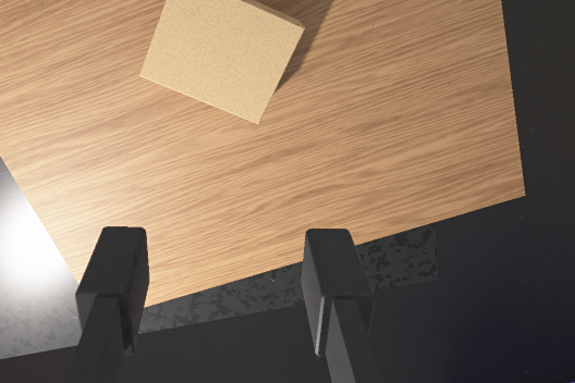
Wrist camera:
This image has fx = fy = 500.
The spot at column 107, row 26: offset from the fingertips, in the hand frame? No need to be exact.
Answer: Left 0.09 m, up 0.01 m and forward 0.28 m
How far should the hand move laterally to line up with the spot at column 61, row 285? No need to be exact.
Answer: Left 0.16 m
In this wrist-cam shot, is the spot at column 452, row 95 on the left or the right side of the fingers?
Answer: Right
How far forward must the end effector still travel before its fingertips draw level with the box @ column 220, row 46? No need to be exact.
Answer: 0.25 m
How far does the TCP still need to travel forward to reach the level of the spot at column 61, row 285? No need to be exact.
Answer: 0.28 m
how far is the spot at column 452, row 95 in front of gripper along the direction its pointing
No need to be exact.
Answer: 0.28 m
